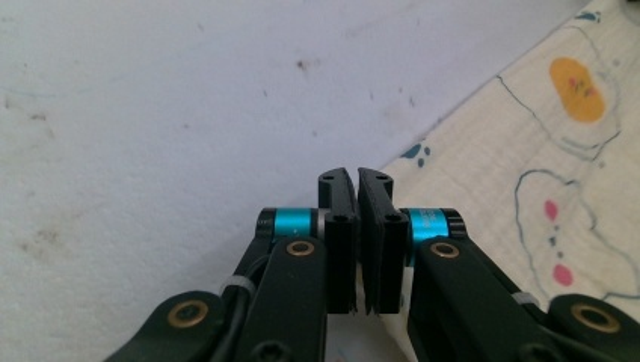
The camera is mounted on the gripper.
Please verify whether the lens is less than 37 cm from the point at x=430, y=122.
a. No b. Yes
b

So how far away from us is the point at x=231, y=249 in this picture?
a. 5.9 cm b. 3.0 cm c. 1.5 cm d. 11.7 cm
d

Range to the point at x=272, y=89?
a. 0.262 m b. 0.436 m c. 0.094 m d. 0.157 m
d

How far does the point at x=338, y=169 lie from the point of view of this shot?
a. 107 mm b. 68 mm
a

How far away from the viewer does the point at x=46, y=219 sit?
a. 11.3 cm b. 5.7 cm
a

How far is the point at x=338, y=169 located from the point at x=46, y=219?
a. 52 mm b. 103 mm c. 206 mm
b

